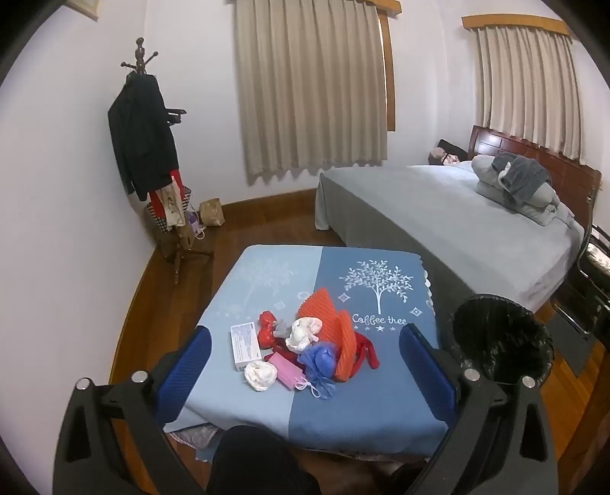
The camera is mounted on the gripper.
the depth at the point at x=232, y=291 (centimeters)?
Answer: approximately 63.8 cm
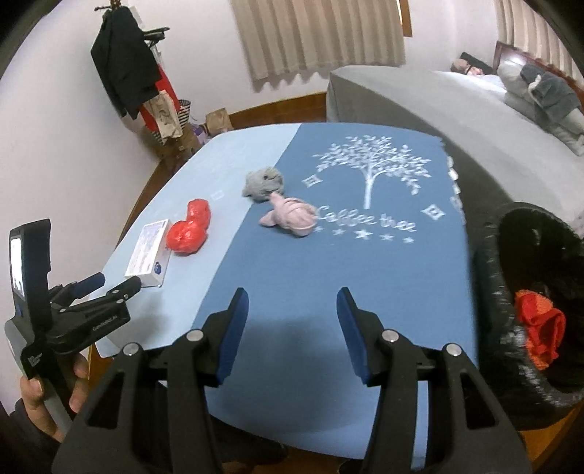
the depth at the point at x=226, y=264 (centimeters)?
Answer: approximately 27.4 cm
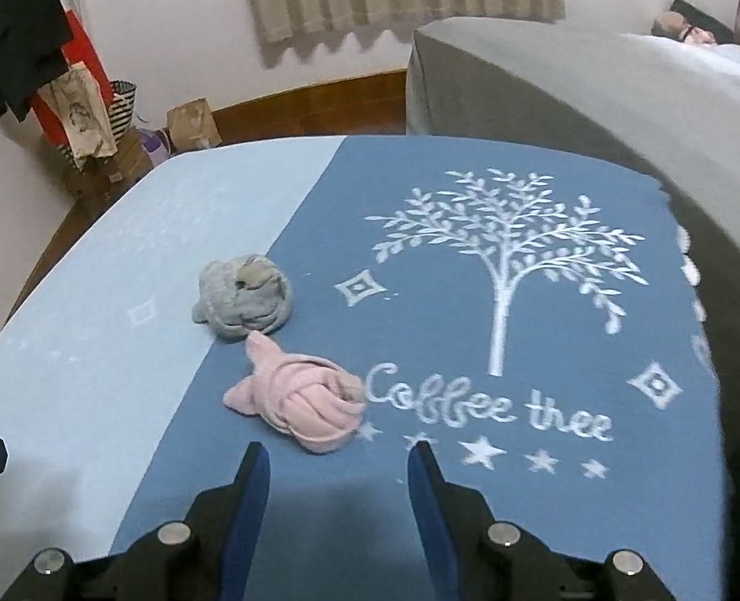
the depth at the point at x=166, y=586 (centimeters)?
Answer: approximately 5.4 cm
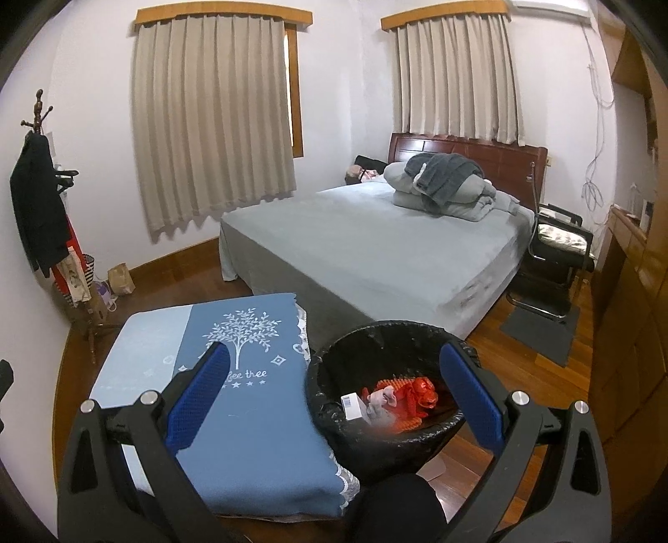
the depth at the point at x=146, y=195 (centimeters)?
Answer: approximately 168.0 cm
